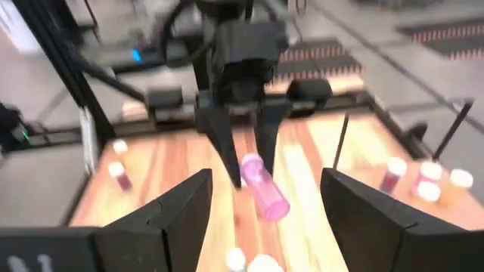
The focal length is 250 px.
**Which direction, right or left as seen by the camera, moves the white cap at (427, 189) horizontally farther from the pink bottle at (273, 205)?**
right

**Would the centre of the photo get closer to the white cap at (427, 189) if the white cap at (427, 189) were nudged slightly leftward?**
yes

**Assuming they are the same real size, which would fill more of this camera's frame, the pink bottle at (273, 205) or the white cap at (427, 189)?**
the pink bottle

